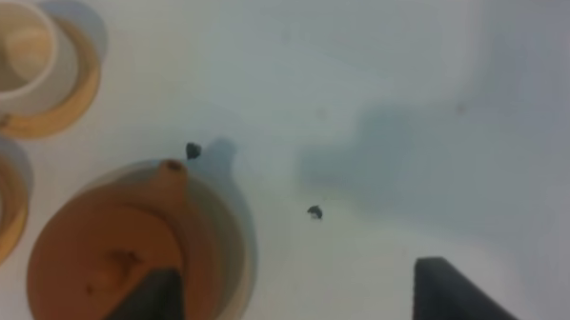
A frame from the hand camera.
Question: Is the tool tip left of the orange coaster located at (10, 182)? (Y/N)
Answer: N.

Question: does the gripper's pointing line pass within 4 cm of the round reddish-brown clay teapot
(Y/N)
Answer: N.

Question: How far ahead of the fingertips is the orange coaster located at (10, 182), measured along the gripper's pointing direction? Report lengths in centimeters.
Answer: 18.9

